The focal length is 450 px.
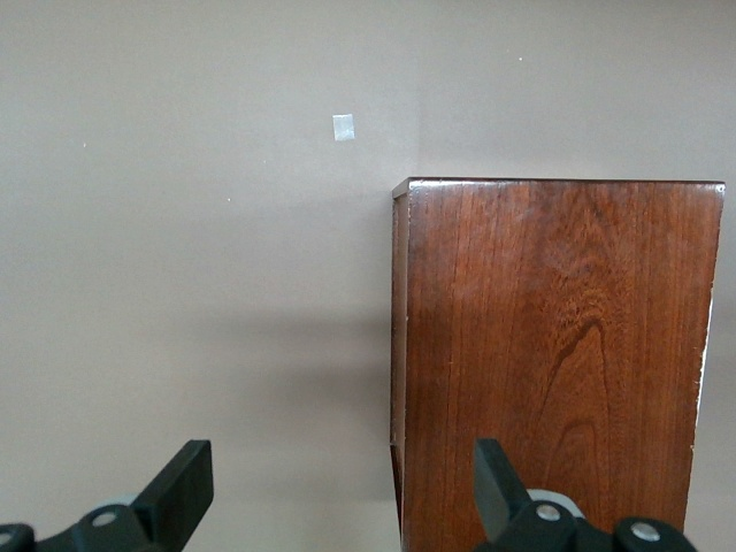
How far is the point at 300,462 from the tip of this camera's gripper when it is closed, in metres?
0.486

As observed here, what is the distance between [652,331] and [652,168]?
11.15 inches

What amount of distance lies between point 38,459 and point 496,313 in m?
0.635

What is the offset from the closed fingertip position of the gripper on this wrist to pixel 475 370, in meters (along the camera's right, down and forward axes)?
(0.096, 0.012, 0.205)

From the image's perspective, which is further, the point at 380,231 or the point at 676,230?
the point at 380,231

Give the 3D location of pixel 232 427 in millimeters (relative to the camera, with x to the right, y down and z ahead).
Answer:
(-186, 196, 594)

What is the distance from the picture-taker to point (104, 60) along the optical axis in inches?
20.27

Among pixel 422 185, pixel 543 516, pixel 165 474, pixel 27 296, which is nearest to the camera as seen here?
pixel 543 516

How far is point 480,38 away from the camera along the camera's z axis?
0.521m

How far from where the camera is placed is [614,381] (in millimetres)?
374

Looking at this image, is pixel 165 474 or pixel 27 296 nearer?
pixel 165 474

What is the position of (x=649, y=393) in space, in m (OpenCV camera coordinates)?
(0.236, 0.096, 0.377)

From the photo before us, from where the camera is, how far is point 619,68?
0.530 metres

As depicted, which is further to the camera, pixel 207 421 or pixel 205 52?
pixel 207 421

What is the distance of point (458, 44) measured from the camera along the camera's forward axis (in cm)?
52.1

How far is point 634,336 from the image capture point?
0.368 m

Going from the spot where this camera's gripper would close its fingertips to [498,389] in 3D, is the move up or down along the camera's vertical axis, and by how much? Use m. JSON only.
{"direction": "down", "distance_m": 0.028}

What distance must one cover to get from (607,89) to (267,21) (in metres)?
0.412

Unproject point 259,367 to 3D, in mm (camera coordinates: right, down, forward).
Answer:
(-147, 113, 581)

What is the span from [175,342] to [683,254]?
1.836 ft

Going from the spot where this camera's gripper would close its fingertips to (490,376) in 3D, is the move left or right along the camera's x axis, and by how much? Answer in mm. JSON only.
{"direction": "right", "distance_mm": 109}

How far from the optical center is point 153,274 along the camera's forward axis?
0.558 meters

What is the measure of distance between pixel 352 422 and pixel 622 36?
0.584m

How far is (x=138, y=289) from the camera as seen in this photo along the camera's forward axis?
56.1 cm

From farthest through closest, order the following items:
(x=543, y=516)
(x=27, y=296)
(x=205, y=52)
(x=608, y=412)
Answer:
(x=27, y=296)
(x=205, y=52)
(x=608, y=412)
(x=543, y=516)

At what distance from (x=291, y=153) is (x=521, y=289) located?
324mm

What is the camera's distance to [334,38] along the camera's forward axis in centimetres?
51.7
